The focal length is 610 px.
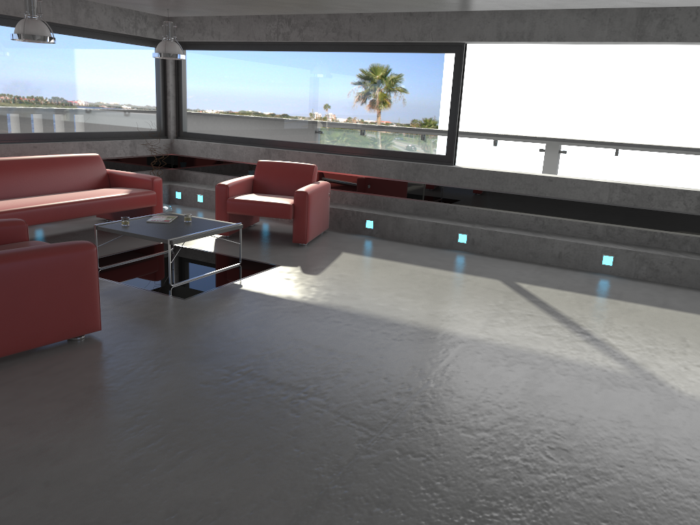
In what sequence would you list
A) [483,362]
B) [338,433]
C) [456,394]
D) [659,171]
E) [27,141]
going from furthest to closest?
[659,171], [27,141], [483,362], [456,394], [338,433]

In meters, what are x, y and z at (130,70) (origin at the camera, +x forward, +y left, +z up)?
(9.01, 3.26, 2.86)

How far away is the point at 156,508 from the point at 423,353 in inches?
87.3

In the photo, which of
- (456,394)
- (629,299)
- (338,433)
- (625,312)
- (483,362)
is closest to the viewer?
(338,433)

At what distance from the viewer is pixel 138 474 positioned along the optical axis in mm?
2721

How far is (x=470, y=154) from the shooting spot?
10.0 m

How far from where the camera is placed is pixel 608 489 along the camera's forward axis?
280 centimetres

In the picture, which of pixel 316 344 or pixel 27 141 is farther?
pixel 27 141

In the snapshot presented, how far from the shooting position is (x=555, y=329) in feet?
15.9

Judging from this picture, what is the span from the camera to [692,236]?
657cm

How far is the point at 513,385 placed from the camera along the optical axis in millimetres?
3815

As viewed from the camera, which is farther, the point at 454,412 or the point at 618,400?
the point at 618,400

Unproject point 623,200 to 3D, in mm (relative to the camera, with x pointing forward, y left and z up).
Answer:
(6820, -3080, 696)

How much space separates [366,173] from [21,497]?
6.33m

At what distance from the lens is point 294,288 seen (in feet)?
18.3

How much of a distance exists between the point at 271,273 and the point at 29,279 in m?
2.54

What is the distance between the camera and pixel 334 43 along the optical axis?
8.22 metres

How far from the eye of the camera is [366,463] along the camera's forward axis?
290 cm

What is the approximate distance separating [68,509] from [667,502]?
2.60 meters

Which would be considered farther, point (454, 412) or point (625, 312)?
point (625, 312)

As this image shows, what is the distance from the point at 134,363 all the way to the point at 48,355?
56cm

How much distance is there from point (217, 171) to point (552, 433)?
24.0ft

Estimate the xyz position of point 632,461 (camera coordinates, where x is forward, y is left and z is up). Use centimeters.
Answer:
(305, -142, -100)
